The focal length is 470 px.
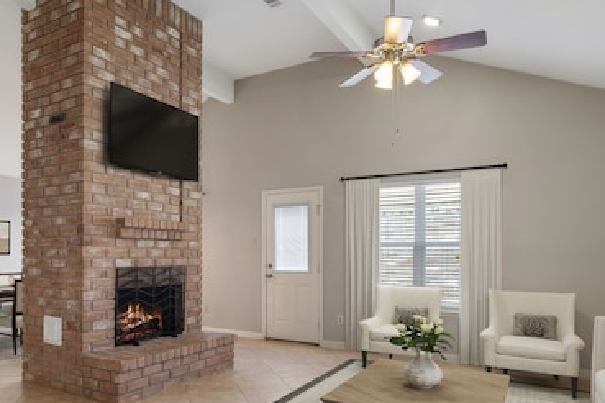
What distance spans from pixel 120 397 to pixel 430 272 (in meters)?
3.55

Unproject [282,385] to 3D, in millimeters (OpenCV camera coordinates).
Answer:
(-183, 1658, 4031)

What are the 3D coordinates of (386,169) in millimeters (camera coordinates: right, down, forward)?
(939, -340, 5670)

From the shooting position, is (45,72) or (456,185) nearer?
(45,72)

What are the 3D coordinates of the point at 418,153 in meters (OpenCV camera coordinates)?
(1.27, -0.51, 5.52)

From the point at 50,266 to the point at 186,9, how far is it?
2804 mm

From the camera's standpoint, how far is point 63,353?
3.52 m

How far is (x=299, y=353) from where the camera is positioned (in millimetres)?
5376

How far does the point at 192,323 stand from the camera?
4532 millimetres

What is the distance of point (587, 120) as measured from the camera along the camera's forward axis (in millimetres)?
4911

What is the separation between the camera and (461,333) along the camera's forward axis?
510cm

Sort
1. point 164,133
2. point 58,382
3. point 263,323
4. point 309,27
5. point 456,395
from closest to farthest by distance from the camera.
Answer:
1. point 456,395
2. point 58,382
3. point 164,133
4. point 309,27
5. point 263,323

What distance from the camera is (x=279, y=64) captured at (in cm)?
626

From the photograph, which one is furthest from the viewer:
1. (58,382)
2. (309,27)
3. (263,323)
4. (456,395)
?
(263,323)

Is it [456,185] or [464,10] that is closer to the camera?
[464,10]

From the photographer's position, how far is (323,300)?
586 centimetres

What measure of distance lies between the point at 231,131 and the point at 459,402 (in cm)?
492

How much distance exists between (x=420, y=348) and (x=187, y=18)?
380 cm

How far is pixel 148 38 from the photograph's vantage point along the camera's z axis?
4.30 m

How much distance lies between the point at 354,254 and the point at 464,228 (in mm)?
1240

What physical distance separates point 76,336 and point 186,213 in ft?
5.33

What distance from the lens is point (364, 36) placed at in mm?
4916

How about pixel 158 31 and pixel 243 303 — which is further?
pixel 243 303
